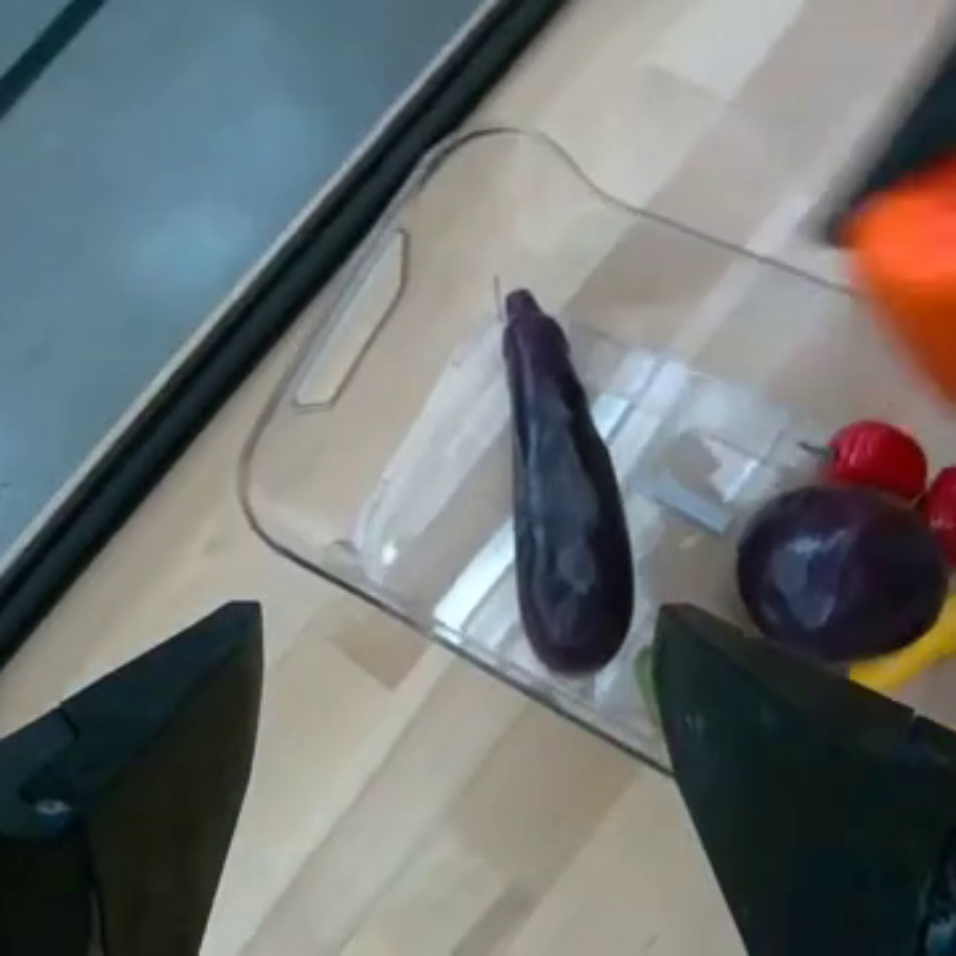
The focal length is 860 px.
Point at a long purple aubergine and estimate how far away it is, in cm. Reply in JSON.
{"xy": [564, 505], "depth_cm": 32.1}
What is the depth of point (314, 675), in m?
0.360
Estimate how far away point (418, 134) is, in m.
0.410
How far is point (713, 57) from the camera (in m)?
0.406
